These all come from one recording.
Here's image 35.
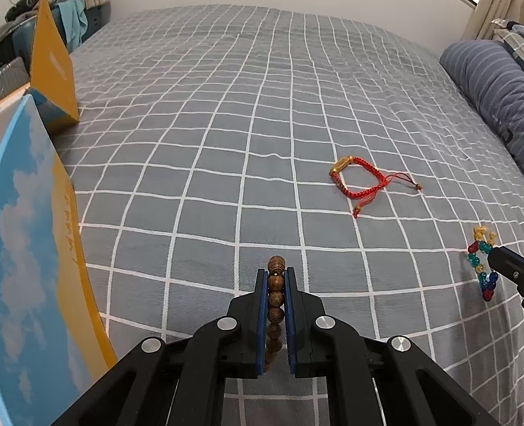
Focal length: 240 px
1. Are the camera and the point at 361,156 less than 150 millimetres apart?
No.
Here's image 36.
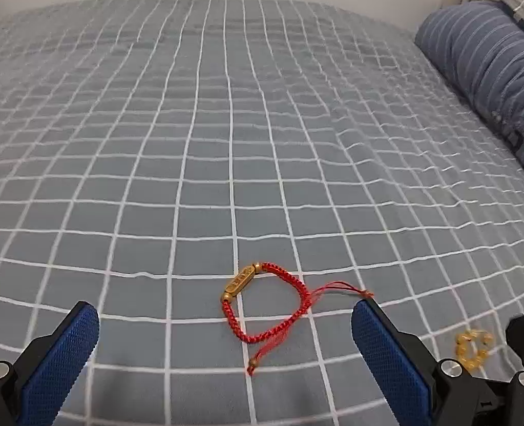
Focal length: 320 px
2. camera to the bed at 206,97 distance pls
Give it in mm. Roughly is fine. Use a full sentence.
The range from the camera to the bed at 206,97 is 436 millimetres.
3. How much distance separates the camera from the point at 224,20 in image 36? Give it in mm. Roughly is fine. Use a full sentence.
The image puts the point at 224,20 in image 36 at a depth of 682 millimetres.
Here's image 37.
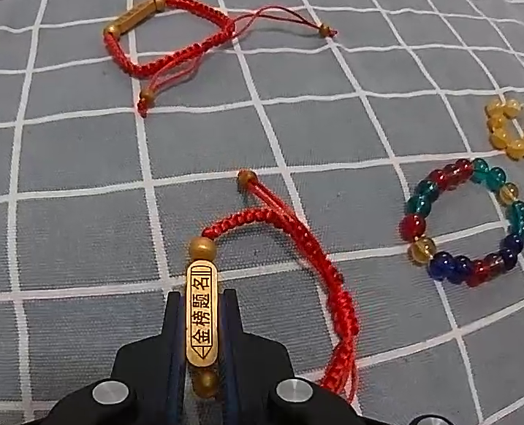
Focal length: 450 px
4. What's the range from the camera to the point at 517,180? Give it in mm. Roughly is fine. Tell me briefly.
The point at 517,180 sits 198 millimetres from the camera.
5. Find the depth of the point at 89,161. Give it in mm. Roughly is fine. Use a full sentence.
From the lens, the point at 89,161 is about 156 millimetres away.
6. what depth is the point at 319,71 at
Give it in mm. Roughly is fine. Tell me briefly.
The point at 319,71 sits 203 millimetres from the camera.
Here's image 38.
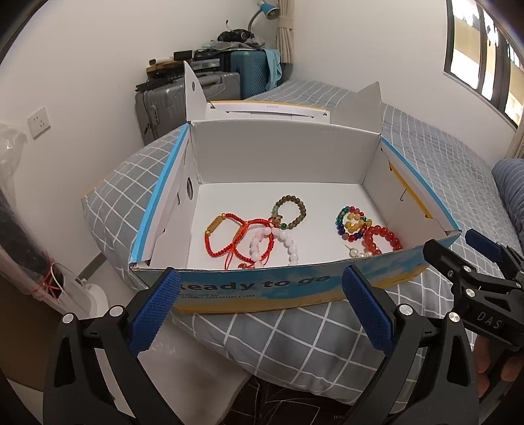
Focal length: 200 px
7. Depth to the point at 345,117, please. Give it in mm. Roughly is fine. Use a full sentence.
The distance between the lens and the point at 345,117 is 427 millimetres.
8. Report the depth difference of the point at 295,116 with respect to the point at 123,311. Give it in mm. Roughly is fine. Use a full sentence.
The front-to-back separation from the point at 123,311 back to the point at 295,116 is 435 millimetres.
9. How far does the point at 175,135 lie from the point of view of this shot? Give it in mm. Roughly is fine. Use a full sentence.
The camera sees the point at 175,135 at a depth of 480 millimetres.
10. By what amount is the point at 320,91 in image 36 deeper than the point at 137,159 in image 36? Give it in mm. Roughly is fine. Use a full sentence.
Compared with the point at 137,159 in image 36, the point at 320,91 in image 36 is farther from the lens by 204 millimetres.
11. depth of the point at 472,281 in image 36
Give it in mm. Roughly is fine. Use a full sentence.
The point at 472,281 in image 36 lies at roughly 261 millimetres from the camera.
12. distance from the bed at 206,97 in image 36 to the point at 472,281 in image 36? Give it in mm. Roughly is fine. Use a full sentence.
Going straight from the bed at 206,97 in image 36 to the point at 472,281 in image 36 covers 415 millimetres.
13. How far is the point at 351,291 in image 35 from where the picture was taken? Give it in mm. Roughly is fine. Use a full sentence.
Measured from the camera, the point at 351,291 in image 35 is 164 millimetres away.
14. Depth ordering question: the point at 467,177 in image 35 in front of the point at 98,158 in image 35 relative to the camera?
No.
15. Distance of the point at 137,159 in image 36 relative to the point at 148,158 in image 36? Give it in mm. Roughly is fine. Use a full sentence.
The estimated distance from the point at 137,159 in image 36 to the point at 148,158 in image 36 is 11 millimetres.
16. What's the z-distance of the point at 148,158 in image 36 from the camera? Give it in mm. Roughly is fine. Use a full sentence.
Judging by eye, the point at 148,158 in image 36 is 318 millimetres from the camera.
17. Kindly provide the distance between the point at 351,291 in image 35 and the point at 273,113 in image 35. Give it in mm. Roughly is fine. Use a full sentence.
Measured point to point, the point at 351,291 in image 35 and the point at 273,113 in image 35 are 246 millimetres apart.
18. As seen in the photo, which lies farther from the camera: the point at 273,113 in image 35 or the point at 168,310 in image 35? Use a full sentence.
Of the point at 273,113 in image 35 and the point at 168,310 in image 35, the more distant from the viewpoint is the point at 273,113 in image 35.
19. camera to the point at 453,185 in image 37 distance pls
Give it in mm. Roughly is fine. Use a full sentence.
Seen from the camera, the point at 453,185 in image 37 lies at a depth of 183 millimetres.
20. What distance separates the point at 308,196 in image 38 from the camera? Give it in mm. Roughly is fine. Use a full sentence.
The image puts the point at 308,196 in image 38 at a depth of 341 millimetres.
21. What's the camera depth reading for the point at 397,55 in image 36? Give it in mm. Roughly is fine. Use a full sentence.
In camera coordinates, the point at 397,55 in image 36 has a depth of 730 millimetres.
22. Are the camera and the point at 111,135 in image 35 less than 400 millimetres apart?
Yes.
